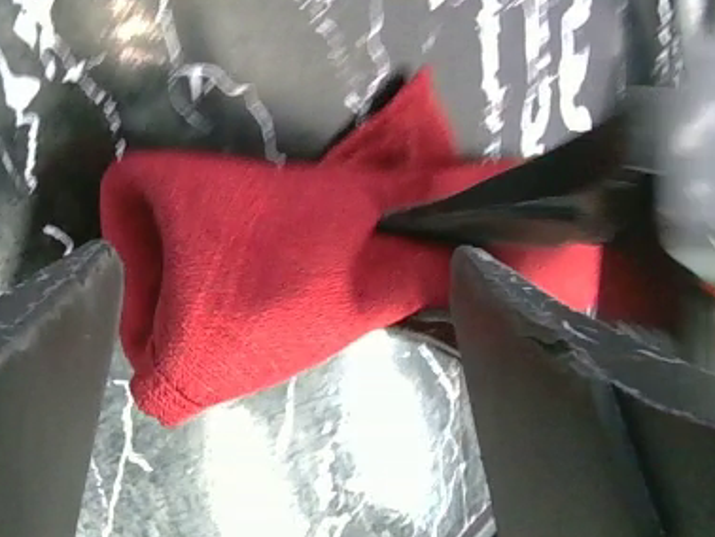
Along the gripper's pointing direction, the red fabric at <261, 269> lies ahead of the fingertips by 0.7 in.
